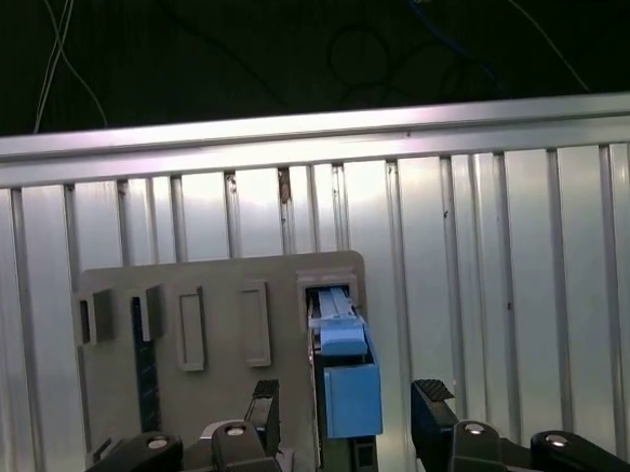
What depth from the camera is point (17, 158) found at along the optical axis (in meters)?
0.317

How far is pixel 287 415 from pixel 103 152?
0.771 ft

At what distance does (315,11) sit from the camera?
111.1 cm

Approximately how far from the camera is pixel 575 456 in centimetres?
10.1

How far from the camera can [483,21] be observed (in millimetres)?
1109

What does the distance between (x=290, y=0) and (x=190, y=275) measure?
1030mm

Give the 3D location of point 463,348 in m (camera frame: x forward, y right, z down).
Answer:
(0.319, 0.111, 0.084)

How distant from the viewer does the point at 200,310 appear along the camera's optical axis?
0.303 metres

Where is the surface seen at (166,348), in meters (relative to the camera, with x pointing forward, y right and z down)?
(0.310, -0.107, 0.081)

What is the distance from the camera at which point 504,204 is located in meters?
0.316

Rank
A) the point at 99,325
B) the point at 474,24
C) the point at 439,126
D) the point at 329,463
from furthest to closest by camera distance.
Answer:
1. the point at 474,24
2. the point at 439,126
3. the point at 99,325
4. the point at 329,463

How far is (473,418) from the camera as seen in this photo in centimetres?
31.7

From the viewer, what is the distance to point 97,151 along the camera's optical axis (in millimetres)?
316

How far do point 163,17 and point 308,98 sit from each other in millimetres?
440

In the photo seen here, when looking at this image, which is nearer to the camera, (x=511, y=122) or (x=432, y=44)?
(x=511, y=122)

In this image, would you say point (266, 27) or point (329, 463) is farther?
point (266, 27)

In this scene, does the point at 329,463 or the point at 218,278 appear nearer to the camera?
the point at 329,463

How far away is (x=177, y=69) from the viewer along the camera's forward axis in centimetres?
112.7

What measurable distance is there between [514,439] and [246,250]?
0.805 feet

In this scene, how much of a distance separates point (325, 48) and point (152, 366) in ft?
3.315

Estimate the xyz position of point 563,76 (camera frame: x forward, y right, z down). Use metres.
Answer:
(1.112, 0.657, -0.423)

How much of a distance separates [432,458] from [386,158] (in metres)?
0.229

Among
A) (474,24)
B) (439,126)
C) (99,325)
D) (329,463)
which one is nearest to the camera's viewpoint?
(329,463)
